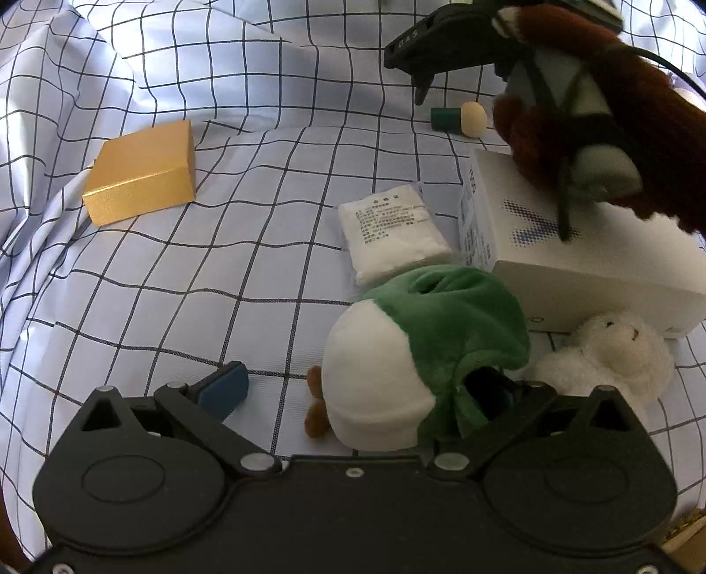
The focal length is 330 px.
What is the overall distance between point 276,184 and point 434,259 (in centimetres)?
13.1

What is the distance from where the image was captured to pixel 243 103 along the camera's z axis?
268mm

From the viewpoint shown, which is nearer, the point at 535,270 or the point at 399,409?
the point at 399,409

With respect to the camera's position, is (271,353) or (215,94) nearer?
(271,353)

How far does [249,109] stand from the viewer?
0.274m

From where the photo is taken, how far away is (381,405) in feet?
0.296

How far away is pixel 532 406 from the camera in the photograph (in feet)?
0.246

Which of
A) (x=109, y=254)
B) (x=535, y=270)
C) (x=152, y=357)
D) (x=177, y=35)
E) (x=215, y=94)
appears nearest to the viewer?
(x=535, y=270)

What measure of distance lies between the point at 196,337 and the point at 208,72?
0.243m

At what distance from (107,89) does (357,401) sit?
360 millimetres

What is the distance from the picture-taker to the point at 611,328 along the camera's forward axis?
0.345 ft

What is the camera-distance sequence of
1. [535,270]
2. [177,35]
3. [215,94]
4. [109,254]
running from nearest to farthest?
1. [535,270]
2. [109,254]
3. [177,35]
4. [215,94]

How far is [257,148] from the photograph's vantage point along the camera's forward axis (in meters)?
0.252

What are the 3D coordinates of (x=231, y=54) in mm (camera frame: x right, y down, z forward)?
(-110, -205, 222)

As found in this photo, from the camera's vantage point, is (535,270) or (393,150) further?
(393,150)

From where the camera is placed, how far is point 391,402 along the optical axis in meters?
0.090

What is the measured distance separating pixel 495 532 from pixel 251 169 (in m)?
0.255

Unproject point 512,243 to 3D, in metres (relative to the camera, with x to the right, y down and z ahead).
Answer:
(0.063, -0.018, 0.121)

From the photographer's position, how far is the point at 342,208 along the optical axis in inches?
7.07

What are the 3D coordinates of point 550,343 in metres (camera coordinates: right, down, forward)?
(0.098, 0.028, 0.145)

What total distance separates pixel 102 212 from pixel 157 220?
0.044 meters

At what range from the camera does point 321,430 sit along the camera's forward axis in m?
0.120

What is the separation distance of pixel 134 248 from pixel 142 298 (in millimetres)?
43
